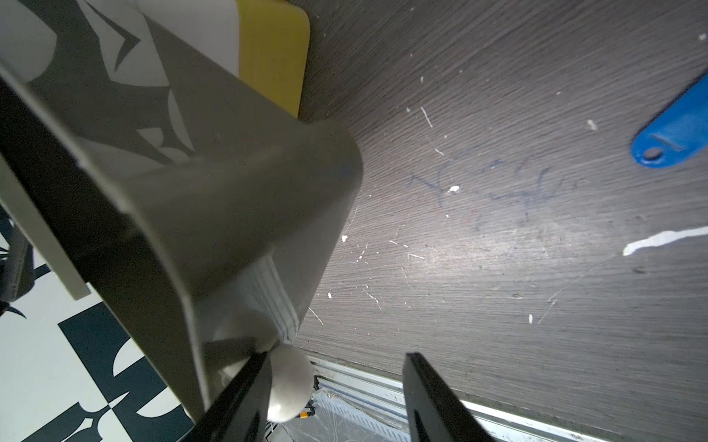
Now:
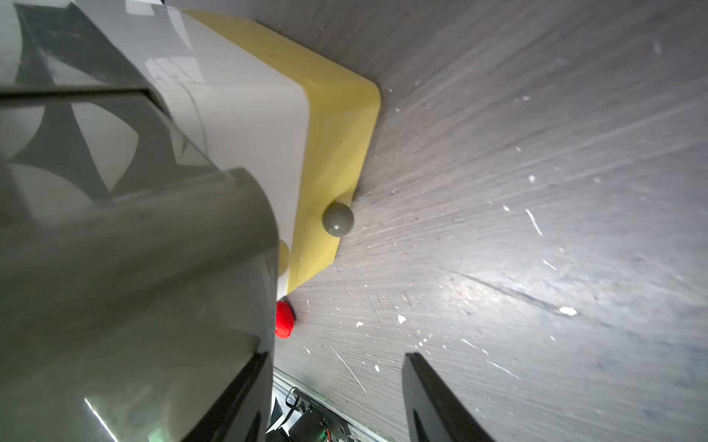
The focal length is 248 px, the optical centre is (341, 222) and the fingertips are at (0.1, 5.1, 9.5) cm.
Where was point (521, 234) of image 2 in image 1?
[419, 130]
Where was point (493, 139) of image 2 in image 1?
[394, 49]
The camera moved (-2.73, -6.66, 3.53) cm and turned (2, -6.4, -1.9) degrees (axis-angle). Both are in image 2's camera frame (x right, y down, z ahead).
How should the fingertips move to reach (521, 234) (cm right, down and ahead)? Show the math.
In image 1: (419, 130)
Lens distortion: small, but non-square pixels can throw off triangulation
Depth by eye ≈ 15.7 cm
Right of the camera = (x - centre x) * depth / focal length = (521 - 341) * 15.7 / 248 = 11.4 cm
Down from the camera = (y - centre y) * depth / focal length = (234 - 222) * 15.7 / 248 = 0.8 cm
Offset = (right, down, depth) - fingertips = (11.4, 0.8, 15.7) - (0.1, 5.1, 9.5) = (11.3, -4.3, 6.2) cm
Between the fingers? no
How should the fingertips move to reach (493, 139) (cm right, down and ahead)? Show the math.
In image 1: (394, 49)
Lens distortion: small, but non-square pixels can throw off triangulation
Depth by eye ≈ 15.0 cm
Right of the camera ≈ 9.2 cm
Down from the camera ≈ -4.7 cm
Offset = (right, down, depth) - fingertips = (9.2, -4.7, 15.0) - (0.1, 5.1, 9.5) = (9.1, -9.8, 5.5) cm
Between the fingers? no
